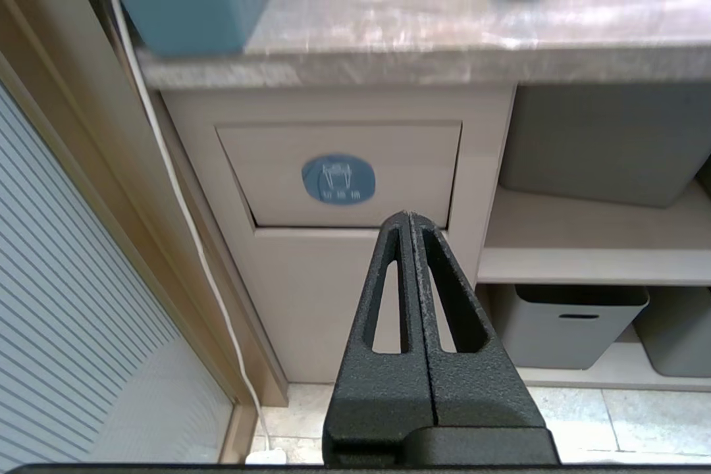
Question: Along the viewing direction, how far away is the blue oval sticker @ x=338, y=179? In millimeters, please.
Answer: Roughly 597mm.

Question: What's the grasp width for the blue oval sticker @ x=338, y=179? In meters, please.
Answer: Roughly 0.102m.

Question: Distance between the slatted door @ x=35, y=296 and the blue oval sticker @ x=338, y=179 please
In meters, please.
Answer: Roughly 0.368m.

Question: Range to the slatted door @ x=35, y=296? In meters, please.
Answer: Roughly 0.436m.

